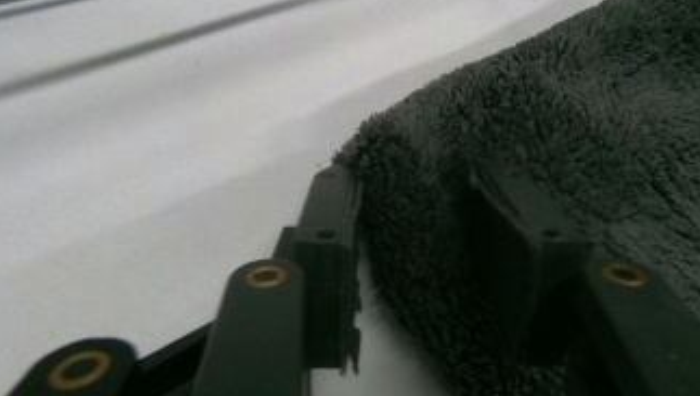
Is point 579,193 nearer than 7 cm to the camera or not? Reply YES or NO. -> NO
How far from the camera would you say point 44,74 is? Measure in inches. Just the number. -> 4.2
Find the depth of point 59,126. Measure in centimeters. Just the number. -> 10.4
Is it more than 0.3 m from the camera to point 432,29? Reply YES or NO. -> NO
